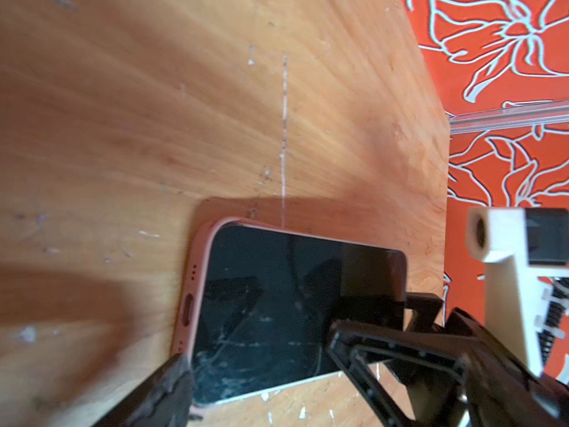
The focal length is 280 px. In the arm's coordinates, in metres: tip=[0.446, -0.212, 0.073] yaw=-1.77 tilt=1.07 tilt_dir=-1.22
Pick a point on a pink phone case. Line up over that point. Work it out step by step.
Pink phone case: pixel (196, 296)
Spot straight below the gripper: (226, 335)
Error right in the picture ≈ -0.013 m
Error up in the picture ≈ 0.019 m
Picture right, in the arm's axes = (cos(yaw), sin(yaw)) = (cos(-1.77), sin(-1.77)) = (-0.198, -0.980)
Picture up, in the arm's axes = (-sin(yaw), cos(yaw)) = (0.980, -0.198)
Move = error right × picture right + error up × picture up = -0.013 × (-0.198, -0.980) + 0.019 × (0.980, -0.198) = (0.021, 0.009) m
Goal = tip + move = (0.446, -0.212) + (0.021, 0.009) = (0.467, -0.203) m
Distance to move = √(0.021² + 0.009²) = 0.023 m
Already lined up (within 0.02 m)? 0.023 ≥ 0.02, so no
